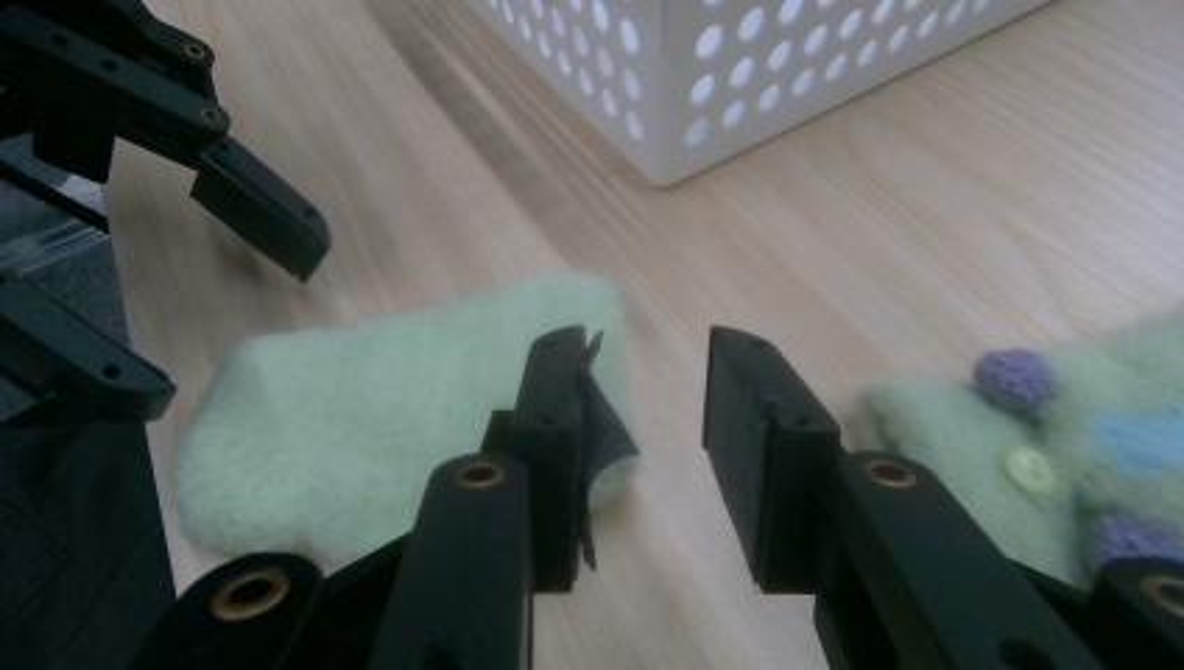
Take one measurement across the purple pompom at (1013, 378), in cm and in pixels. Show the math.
Real size ≈ 1.4 cm
Opposite edges: (1013, 350), (1013, 408)
Apparent size = 408 - 350 = 58 px
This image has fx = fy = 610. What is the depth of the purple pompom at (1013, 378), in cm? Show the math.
Depth = focal length * real size / apparent size = 610 * 1.4 / 58 = 14.7 cm
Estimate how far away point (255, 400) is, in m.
0.15
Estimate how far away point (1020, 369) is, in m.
0.14
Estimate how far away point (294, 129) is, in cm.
24.4
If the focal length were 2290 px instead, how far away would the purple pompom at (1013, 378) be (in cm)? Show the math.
Depth = focal length * real size / apparent size = 2290 * 1.4 / 58 = 55.3 cm
